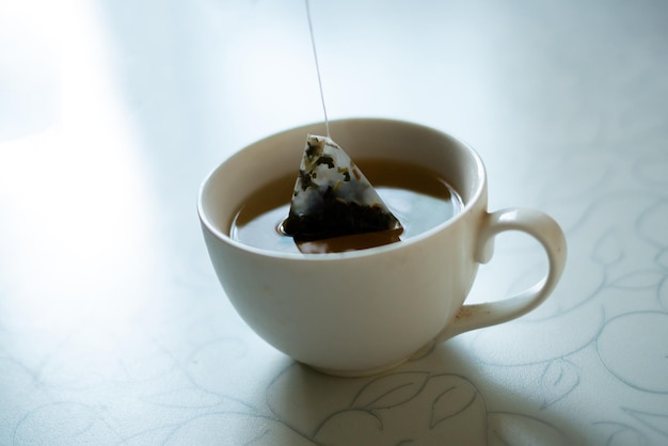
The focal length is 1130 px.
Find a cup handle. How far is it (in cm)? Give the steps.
Pixel: (529, 295)
Edges: (438, 341), (546, 214)
Size in pixels = √((546 - 438)² + (341 - 214)²) = 167 px
True size ≈ 5.4 cm
Depth = focal length × true size / size in pixels = 1130 × 5.4 / 167 = 36.5 cm
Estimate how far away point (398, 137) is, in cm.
42.3
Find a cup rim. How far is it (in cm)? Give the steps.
Pixel: (353, 252)
Edges: (200, 220), (486, 179)
Size in pixels = √((486 - 200)² + (220 - 179)²) = 289 px
True size ≈ 9.3 cm
Depth = focal length × true size / size in pixels = 1130 × 9.3 / 289 = 36.4 cm
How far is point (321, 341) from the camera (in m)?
0.362
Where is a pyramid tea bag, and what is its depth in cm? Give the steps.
Pixel: (334, 196)
Edges: (301, 161), (368, 232)
Size in pixels = √((368 - 301)² + (232 - 161)²) = 98 px
True size ≈ 3.3 cm
Depth = focal length × true size / size in pixels = 1130 × 3.3 / 98 = 38.1 cm
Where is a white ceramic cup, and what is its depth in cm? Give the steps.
Pixel: (374, 279)
Edges: (210, 253), (562, 259)
Size in pixels = √((562 - 210)² + (259 - 253)²) = 352 px
True size ≈ 11.3 cm
Depth = focal length × true size / size in pixels = 1130 × 11.3 / 352 = 36.3 cm
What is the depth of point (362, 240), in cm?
38.2
